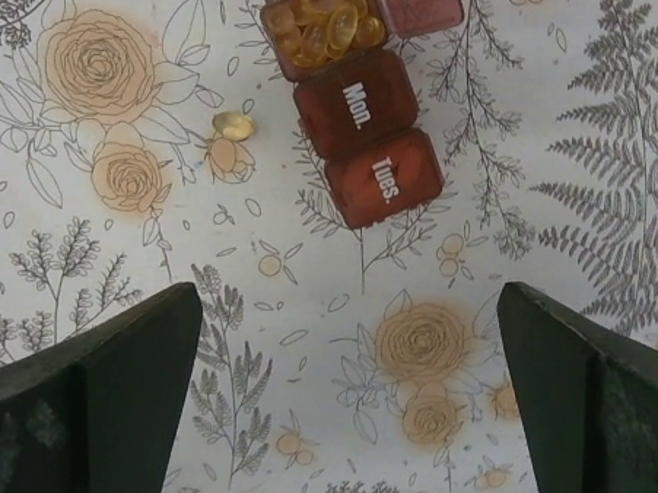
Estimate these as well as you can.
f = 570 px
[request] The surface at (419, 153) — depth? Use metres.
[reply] 0.202m
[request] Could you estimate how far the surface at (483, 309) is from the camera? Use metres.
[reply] 0.253m
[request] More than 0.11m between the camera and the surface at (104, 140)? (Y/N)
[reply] Y
